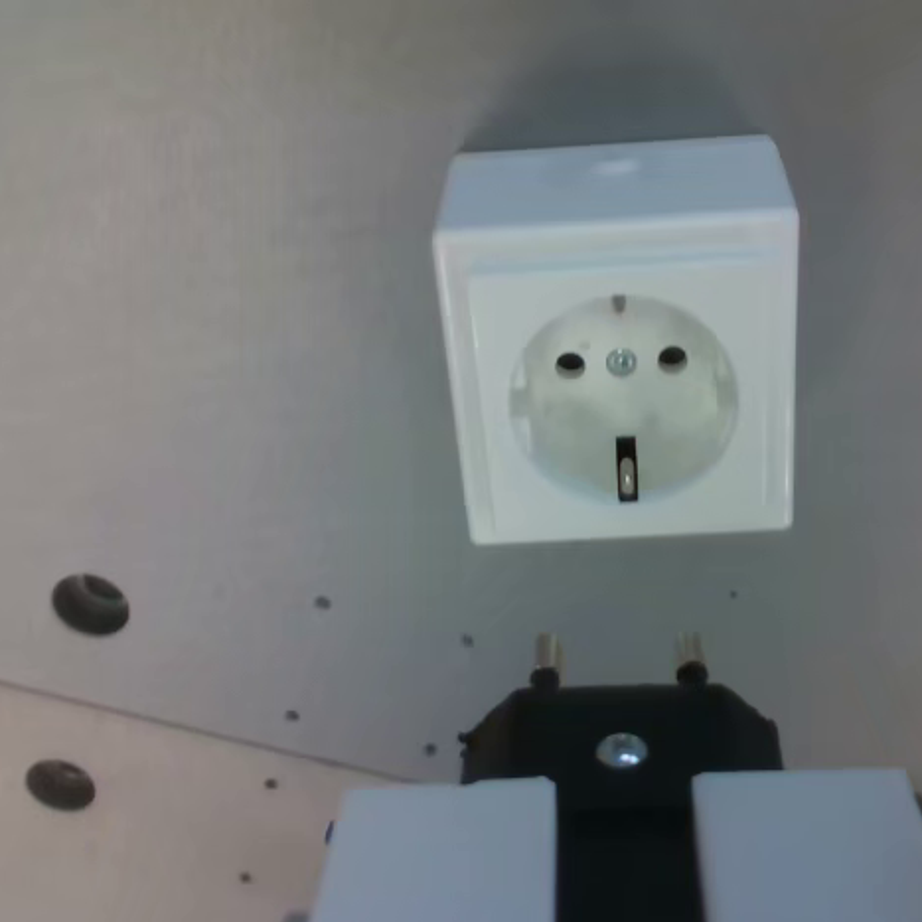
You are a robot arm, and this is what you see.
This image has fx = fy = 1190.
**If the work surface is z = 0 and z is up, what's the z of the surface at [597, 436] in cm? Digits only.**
3.7

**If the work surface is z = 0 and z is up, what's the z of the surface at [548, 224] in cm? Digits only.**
4.7

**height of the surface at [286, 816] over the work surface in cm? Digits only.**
0.0

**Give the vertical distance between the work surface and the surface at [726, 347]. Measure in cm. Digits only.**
5.0

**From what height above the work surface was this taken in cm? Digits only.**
23.7

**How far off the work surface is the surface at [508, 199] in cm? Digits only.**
3.4

